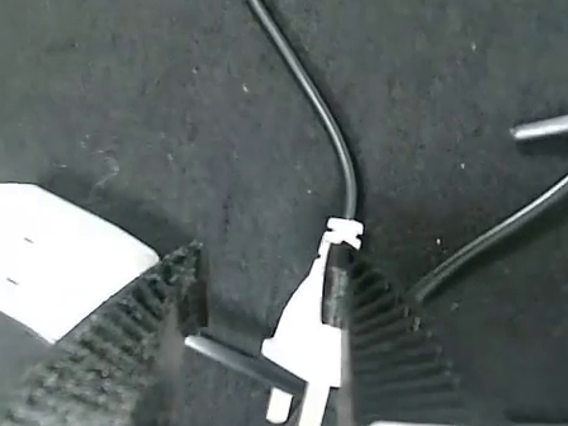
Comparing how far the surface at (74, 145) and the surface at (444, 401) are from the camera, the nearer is the surface at (444, 401).
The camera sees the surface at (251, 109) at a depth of 153 mm.
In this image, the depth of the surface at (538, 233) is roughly 141 mm.
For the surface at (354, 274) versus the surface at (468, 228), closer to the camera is the surface at (354, 274).
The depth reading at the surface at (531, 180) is 141 mm.
